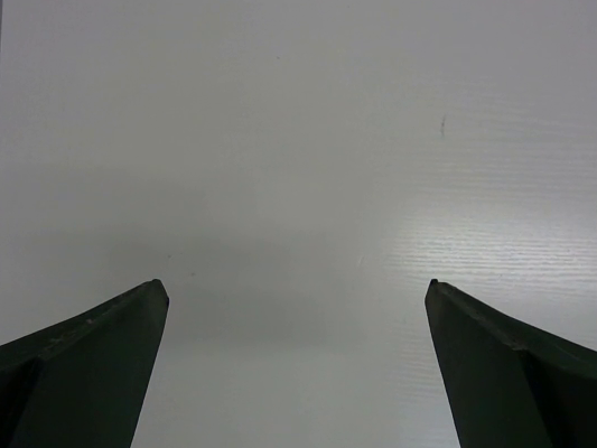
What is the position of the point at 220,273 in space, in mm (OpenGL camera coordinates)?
(-58, -37, -325)

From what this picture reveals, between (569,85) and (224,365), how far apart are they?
0.32m

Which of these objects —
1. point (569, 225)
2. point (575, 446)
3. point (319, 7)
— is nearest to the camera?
point (575, 446)

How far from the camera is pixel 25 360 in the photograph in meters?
0.08

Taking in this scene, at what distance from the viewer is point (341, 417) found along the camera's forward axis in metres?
0.31

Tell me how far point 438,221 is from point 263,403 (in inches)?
7.26

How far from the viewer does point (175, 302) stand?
1.075ft

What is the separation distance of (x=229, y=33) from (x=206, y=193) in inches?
4.72

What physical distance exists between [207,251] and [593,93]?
300mm

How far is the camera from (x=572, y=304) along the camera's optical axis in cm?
30.2

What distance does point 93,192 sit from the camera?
0.34 m

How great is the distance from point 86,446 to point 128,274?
0.25 meters

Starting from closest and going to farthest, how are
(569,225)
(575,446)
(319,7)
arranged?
(575,446) < (569,225) < (319,7)

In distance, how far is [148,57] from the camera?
33.5 centimetres

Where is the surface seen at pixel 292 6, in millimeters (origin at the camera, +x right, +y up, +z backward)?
(-4, 160, -326)

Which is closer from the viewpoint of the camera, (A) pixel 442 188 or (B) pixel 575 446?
(B) pixel 575 446

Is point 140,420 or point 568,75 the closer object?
point 568,75

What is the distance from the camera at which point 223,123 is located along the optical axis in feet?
1.08

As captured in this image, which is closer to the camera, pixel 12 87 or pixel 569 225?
pixel 569 225

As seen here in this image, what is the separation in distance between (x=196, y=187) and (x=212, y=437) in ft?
0.61

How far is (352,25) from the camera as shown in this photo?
0.32m

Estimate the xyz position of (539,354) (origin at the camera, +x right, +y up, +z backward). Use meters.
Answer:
(0.045, -0.025, -0.080)

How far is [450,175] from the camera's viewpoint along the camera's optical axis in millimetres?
312
